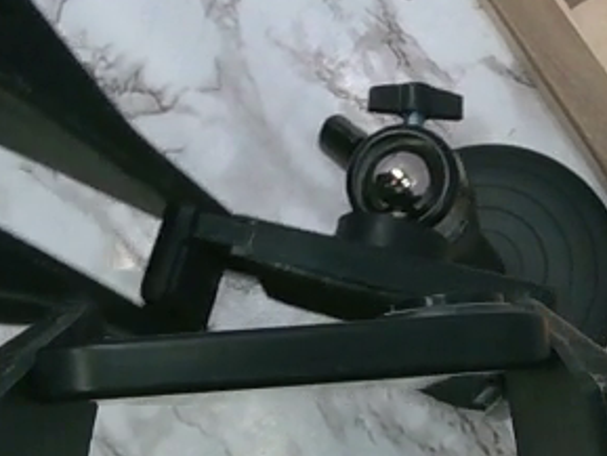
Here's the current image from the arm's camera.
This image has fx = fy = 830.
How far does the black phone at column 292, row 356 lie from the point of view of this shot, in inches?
Around 4.2 in.
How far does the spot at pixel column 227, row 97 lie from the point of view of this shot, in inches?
Around 16.1 in.
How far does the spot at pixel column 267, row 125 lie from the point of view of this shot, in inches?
Around 15.7 in.
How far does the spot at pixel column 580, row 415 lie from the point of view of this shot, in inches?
Around 3.9 in.
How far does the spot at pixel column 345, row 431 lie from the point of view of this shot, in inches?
Around 14.0 in.
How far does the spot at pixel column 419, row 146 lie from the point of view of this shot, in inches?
Around 7.4 in.
